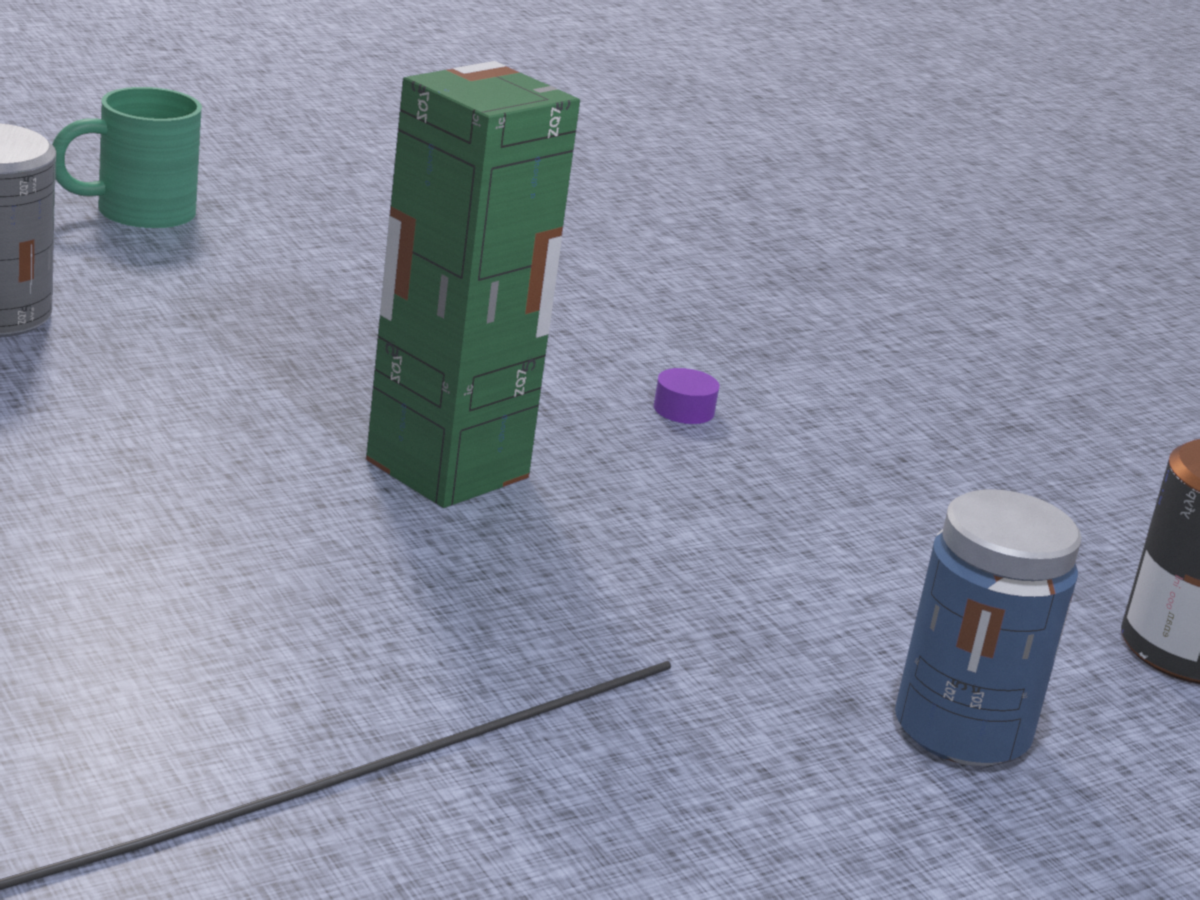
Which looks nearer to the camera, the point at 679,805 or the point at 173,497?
the point at 679,805

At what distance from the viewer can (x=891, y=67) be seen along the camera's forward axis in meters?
2.05

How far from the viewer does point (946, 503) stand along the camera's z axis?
1274 mm

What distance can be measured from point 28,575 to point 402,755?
0.23 m

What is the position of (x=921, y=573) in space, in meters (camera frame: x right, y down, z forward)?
(0.175, 0.067, 1.196)

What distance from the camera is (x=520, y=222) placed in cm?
113.6

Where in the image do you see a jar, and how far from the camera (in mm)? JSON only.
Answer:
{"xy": [988, 627], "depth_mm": 996}

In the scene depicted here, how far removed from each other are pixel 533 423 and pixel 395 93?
653mm

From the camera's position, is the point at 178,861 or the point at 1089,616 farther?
the point at 1089,616

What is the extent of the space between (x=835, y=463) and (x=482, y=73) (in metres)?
0.33

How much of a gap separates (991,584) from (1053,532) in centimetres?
4.1

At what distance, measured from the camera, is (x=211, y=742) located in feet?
3.19

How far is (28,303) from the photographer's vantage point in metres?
1.30

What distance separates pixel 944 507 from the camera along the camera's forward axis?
126.9 cm

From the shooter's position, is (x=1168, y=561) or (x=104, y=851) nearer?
(x=104, y=851)

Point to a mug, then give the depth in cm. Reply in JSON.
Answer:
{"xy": [140, 157], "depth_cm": 145.1}

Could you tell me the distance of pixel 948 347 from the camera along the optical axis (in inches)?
58.19

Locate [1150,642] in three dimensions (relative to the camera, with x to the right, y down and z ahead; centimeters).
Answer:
(28.4, 9.9, 113.2)

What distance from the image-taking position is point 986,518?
1.01 m
